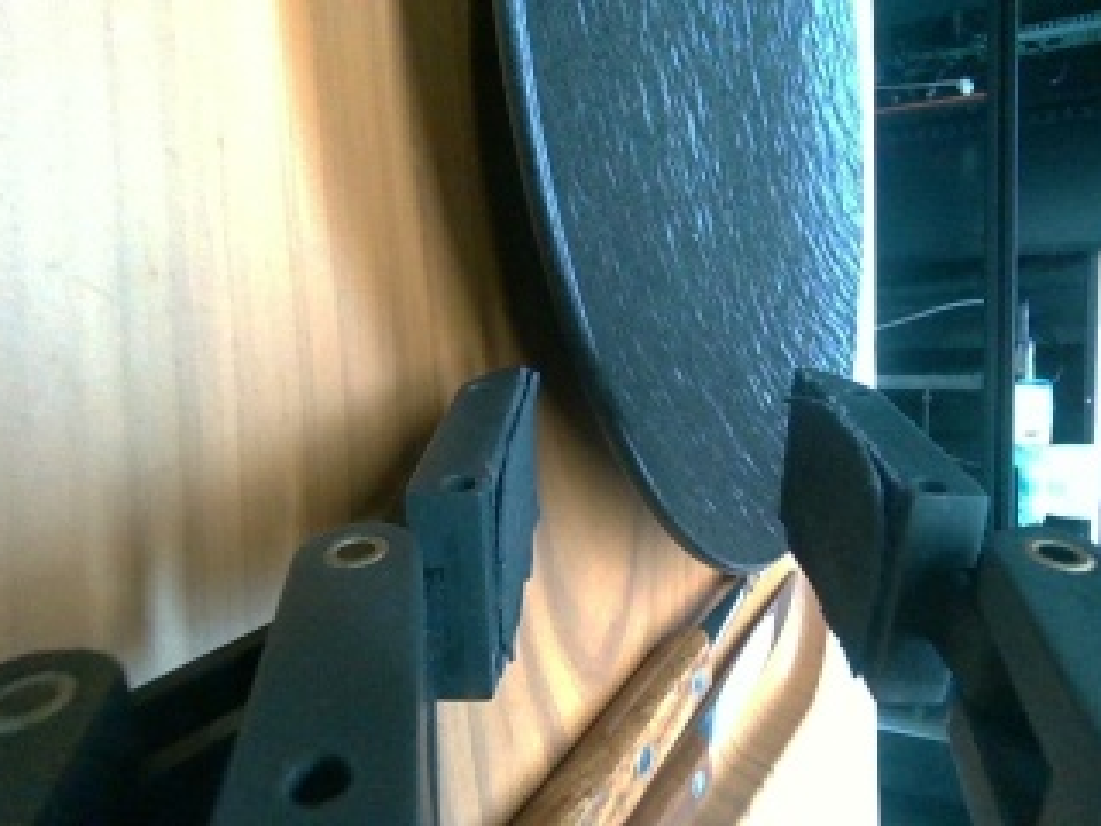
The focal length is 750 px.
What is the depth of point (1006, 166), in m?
1.031
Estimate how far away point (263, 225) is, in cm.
8.2
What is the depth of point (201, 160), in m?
0.076
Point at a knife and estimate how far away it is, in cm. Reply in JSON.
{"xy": [593, 786], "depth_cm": 12.7}
